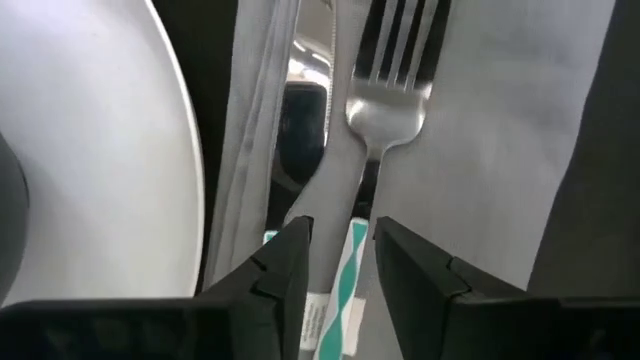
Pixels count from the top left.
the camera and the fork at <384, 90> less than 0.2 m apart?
Yes.
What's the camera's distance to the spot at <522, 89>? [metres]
0.111
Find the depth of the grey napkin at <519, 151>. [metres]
0.114
